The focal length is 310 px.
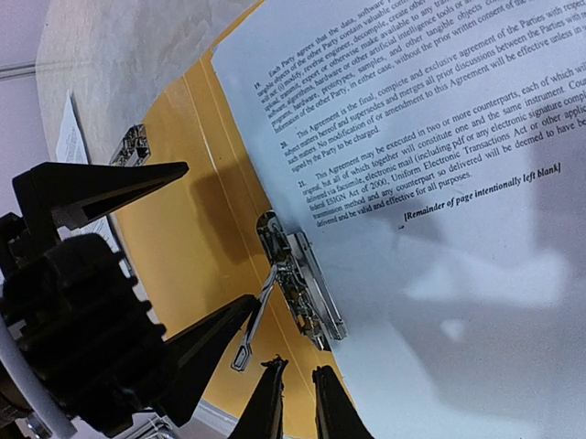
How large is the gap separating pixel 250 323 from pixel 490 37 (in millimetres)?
172

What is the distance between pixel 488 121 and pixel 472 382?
0.129 meters

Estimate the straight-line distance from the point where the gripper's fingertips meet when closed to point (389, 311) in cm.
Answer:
7.3

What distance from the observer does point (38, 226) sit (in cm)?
9.0

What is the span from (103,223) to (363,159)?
0.375 m

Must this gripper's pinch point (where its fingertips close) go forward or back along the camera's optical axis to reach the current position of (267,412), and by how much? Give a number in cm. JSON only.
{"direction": "back", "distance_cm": 2.7}

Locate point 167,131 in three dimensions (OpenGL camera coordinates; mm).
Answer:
(-98, 67, -222)

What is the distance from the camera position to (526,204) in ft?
0.317

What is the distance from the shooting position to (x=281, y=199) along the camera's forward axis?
166 millimetres

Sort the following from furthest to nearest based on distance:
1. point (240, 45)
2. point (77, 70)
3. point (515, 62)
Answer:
point (77, 70), point (240, 45), point (515, 62)

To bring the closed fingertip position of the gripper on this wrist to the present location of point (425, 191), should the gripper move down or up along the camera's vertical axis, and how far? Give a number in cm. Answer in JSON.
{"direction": "up", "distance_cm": 6.4}

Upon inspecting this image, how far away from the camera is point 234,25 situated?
0.151m

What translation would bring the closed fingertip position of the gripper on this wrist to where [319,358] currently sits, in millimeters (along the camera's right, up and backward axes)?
(15, -41, -101)

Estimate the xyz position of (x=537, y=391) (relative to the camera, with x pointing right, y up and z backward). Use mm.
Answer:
(125, -89, -109)

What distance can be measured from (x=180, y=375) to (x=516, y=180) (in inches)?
6.23

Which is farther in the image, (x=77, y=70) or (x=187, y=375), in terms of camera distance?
(x=77, y=70)

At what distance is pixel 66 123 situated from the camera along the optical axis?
1.300 feet

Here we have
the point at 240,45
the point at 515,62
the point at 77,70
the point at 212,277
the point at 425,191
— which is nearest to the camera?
the point at 515,62

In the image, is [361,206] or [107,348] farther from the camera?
[361,206]

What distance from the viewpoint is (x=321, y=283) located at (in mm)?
168

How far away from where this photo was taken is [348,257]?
0.153m

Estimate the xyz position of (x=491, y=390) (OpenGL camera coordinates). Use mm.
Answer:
(104, -91, -125)

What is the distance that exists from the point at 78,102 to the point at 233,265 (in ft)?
1.148

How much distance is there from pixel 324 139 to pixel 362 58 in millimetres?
40

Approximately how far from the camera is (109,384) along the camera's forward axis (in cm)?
9.7

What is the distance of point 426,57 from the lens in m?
0.102

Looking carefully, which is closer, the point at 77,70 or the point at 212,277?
the point at 212,277
